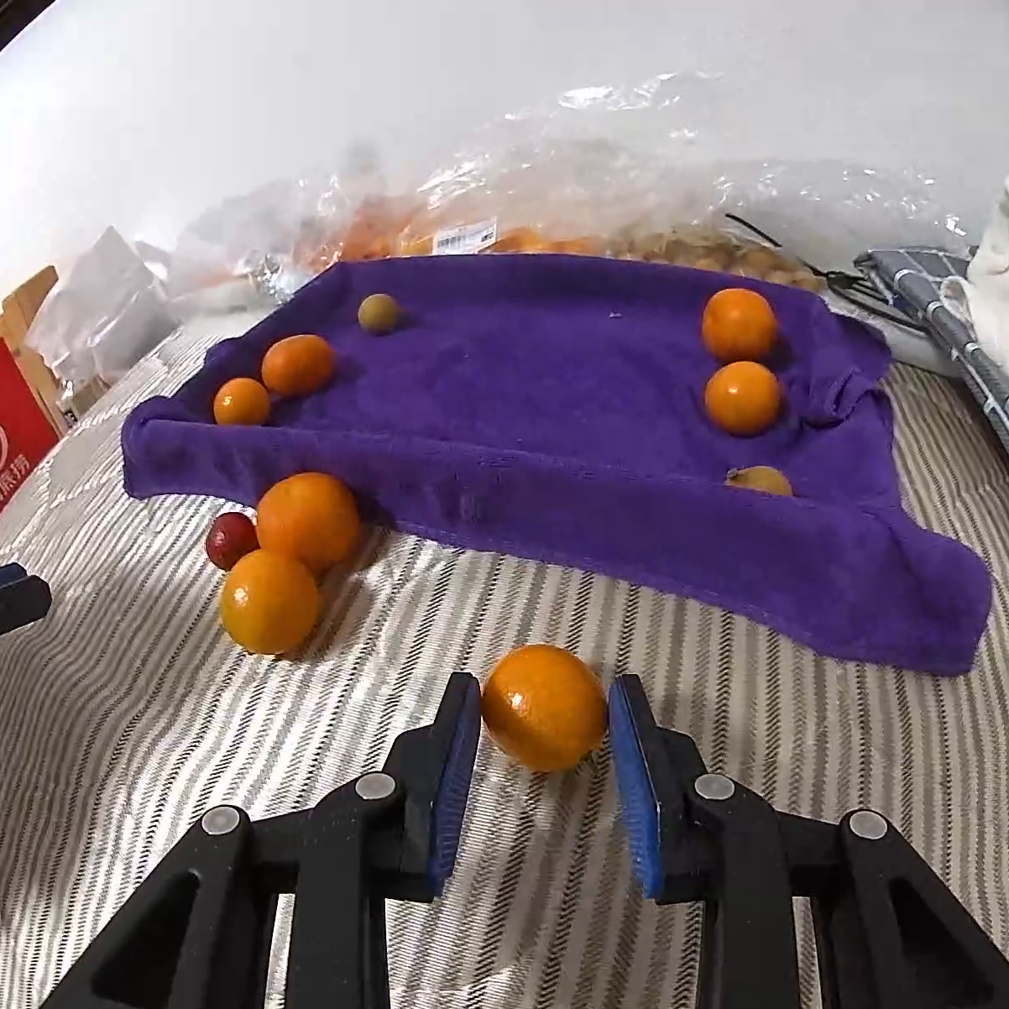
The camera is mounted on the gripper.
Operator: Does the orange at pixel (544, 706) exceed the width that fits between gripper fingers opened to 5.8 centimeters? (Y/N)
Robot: N
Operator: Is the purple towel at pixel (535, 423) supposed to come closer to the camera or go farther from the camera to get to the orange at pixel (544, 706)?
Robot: closer
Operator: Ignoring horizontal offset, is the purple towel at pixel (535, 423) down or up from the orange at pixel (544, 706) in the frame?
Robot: up
